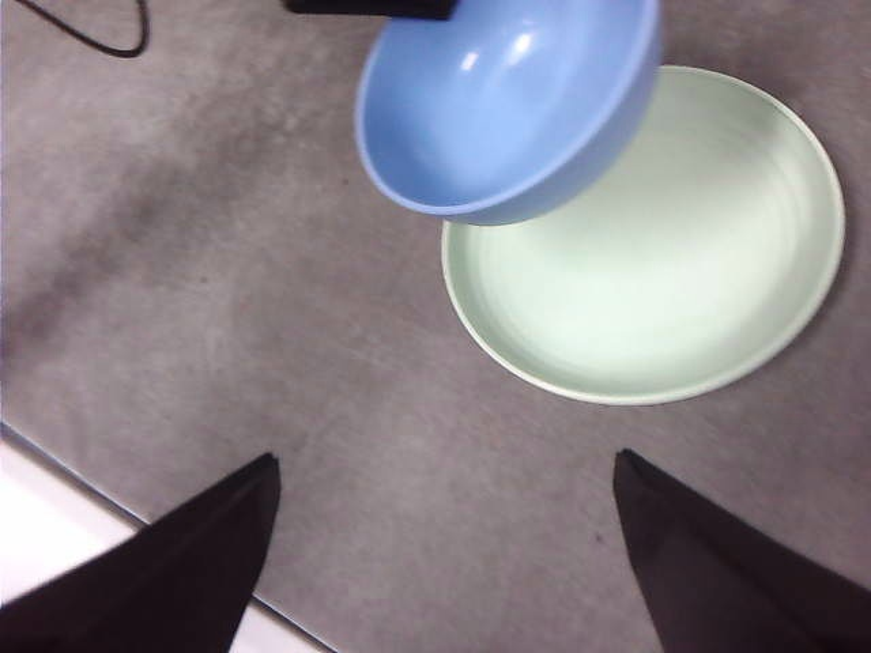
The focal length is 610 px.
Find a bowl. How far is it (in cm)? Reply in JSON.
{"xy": [497, 101], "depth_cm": 30.1}
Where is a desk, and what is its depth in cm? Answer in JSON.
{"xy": [204, 272], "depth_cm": 43.7}
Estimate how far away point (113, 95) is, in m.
0.55
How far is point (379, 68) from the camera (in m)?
0.30
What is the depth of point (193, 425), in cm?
39.4
